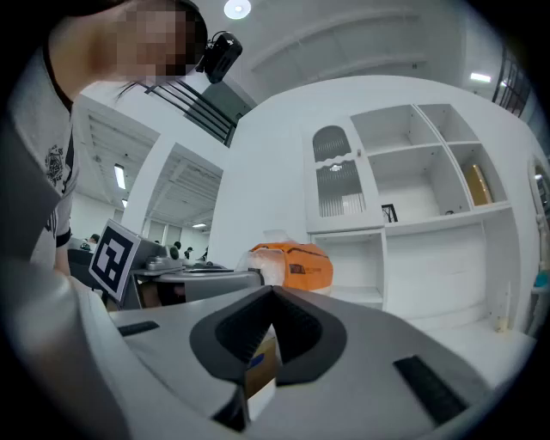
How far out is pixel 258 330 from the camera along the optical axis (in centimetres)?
8.4

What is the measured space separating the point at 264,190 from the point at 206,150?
3.907 ft

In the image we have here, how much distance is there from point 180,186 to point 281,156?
256.6cm

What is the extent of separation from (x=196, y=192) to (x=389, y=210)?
334.7 centimetres

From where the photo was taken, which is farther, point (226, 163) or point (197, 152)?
point (226, 163)

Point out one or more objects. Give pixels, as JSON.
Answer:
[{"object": "pack", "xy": [296, 261]}]

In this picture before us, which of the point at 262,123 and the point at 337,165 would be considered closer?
the point at 337,165

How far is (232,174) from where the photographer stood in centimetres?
157.2

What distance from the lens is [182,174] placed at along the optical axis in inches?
80.79

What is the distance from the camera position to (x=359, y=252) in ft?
1.92

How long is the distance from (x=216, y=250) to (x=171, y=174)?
6.082 ft

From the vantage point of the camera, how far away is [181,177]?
7.068 ft

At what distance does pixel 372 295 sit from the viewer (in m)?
0.37

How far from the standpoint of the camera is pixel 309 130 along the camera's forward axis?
66.6cm

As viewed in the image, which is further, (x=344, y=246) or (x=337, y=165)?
(x=344, y=246)

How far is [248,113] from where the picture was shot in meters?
2.04

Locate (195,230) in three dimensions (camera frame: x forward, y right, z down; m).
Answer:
(5.844, -3.949, 0.542)

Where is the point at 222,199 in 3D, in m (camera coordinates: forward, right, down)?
(1.537, -0.659, -0.249)
